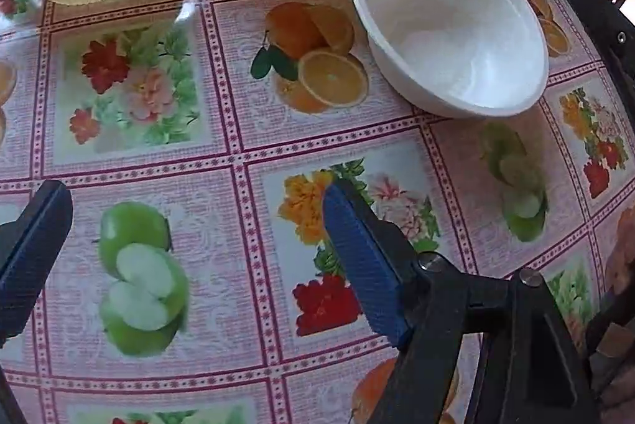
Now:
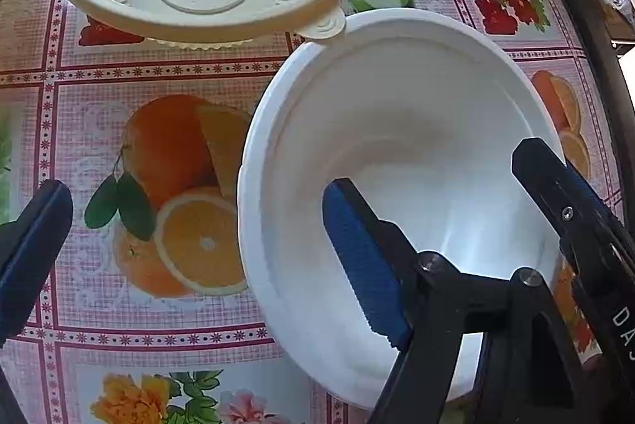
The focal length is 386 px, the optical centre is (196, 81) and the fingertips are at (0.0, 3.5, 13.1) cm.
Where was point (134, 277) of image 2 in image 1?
[292, 104]
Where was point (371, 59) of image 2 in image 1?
out of view
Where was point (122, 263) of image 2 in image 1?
[282, 96]
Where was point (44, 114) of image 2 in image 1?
[207, 20]
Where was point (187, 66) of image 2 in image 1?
out of view
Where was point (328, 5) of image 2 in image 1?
out of view
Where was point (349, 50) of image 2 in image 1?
out of view
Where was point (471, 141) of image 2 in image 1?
[474, 15]
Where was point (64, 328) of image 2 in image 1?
[250, 149]
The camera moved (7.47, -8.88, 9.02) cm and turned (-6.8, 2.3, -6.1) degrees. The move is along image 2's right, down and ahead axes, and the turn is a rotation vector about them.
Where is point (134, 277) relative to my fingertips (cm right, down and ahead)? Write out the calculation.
In image 1: (292, 104)
Lens distortion: too large to triangulate
Depth ≈ 14.2 cm
Right of the camera ≈ -2.6 cm
Down from the camera ≈ 8.1 cm
Offset = (right, down, depth) - fingertips = (-2.6, 8.1, 14.2) - (0.0, 3.5, 13.1) = (-2.6, 4.6, 1.1) cm
Would the fingertips close on that exact spot? no
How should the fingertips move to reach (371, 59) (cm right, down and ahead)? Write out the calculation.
In image 1: out of view, so can't triangulate
Depth ≈ 14.0 cm
Right of the camera ≈ 6.9 cm
Down from the camera ≈ -0.8 cm
Offset = (right, down, depth) - fingertips = (6.9, -0.8, 14.0) - (0.0, 3.5, 13.1) = (6.9, -4.3, 0.9) cm
Would the fingertips close on that exact spot? no
